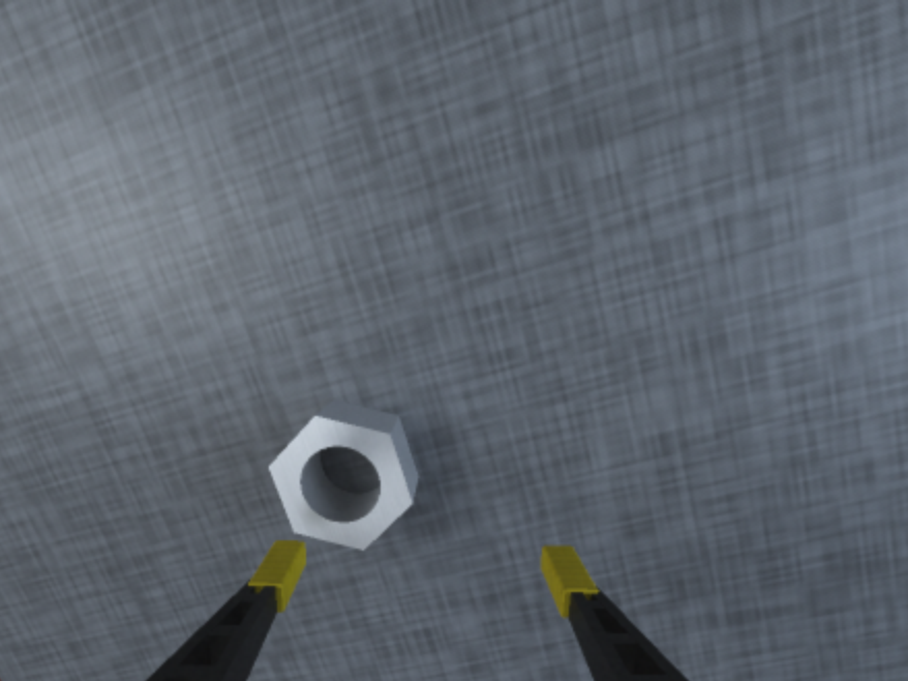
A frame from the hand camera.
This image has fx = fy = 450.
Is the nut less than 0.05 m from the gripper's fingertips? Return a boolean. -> true
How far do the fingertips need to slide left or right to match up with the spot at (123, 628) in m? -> left: 0.119
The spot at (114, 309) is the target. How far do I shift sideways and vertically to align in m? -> left: 0.102, up: 0.067
